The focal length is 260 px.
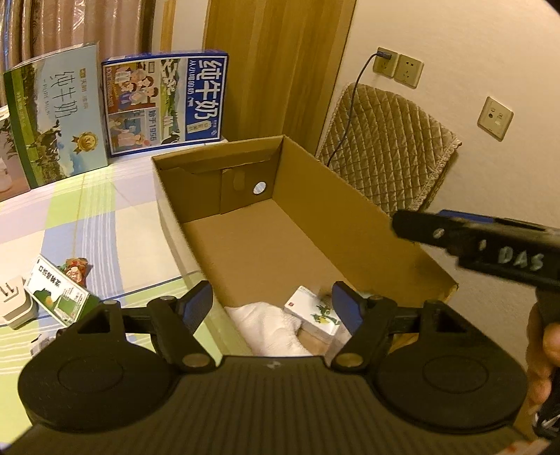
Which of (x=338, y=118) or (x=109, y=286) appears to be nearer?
(x=109, y=286)

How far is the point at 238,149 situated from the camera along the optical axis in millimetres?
363

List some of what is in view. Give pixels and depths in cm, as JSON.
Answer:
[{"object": "cardboard box", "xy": [349, 206], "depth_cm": 32.7}, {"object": "checked table", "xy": [104, 217], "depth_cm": 37.5}]

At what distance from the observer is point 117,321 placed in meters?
0.073

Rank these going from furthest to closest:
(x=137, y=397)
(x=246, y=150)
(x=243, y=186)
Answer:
1. (x=243, y=186)
2. (x=246, y=150)
3. (x=137, y=397)

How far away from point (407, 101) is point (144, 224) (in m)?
0.705

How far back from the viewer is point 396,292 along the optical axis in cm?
29.3

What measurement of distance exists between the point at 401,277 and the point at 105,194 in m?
0.499

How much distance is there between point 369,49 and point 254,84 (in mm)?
402

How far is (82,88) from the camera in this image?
0.337 metres

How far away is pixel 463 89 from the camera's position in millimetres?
481

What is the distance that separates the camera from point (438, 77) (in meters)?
0.530

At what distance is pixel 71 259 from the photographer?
286 millimetres

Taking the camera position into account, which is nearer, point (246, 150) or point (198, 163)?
point (198, 163)

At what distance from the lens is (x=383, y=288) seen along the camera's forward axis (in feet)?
1.023

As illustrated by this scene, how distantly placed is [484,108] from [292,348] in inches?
27.36

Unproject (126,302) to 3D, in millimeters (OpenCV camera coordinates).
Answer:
(-186, 102, 281)

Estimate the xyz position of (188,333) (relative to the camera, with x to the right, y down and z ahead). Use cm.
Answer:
(-2.6, 3.4, 7.3)
